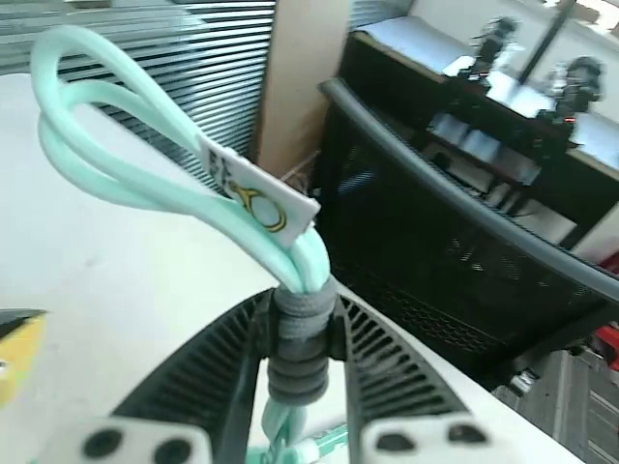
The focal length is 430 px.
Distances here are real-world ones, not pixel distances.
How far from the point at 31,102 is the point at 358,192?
0.503 m

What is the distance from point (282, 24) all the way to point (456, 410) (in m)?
1.093

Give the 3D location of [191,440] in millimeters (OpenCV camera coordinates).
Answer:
(-21, 35, 73)

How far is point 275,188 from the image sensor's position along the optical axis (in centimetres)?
10.6

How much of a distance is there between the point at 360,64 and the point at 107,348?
1.344 m

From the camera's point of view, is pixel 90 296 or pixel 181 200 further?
pixel 90 296

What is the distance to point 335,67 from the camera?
1402mm

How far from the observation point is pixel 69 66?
738 millimetres

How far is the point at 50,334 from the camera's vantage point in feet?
1.366

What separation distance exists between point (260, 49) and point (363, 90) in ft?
1.791

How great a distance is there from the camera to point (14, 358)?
0.891 feet

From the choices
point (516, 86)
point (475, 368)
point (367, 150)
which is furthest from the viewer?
point (516, 86)

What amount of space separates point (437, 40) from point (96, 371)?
1716mm

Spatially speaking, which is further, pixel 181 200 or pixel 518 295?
pixel 518 295

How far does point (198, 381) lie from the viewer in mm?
93

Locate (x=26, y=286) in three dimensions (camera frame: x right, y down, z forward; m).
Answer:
(-0.295, 0.055, 0.442)

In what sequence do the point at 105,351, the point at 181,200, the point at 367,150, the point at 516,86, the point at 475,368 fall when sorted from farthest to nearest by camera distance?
the point at 516,86 > the point at 475,368 > the point at 367,150 > the point at 105,351 > the point at 181,200

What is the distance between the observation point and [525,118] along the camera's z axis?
3.666 ft

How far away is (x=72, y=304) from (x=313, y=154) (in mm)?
1233

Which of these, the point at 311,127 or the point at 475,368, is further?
the point at 311,127

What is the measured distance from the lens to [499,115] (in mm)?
1147

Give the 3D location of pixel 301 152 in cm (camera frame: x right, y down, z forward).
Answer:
(-5.9, -27.4, 148.8)

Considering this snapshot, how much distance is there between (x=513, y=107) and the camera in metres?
1.122
